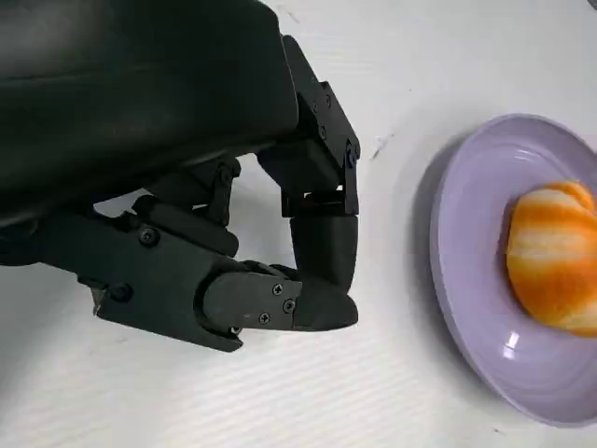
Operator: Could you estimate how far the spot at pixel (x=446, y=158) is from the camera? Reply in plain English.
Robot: Measured from the camera, the spot at pixel (x=446, y=158) is 0.250 m away.
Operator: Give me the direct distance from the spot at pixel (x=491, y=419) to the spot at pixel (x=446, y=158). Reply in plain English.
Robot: The estimated distance from the spot at pixel (x=446, y=158) to the spot at pixel (x=491, y=419) is 0.170 m.
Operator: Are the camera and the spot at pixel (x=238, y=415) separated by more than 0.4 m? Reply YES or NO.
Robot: NO
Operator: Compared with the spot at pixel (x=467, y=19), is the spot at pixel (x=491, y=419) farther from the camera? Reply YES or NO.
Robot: NO
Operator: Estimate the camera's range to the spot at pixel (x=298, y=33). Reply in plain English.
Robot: The spot at pixel (x=298, y=33) lies at roughly 0.224 m from the camera.
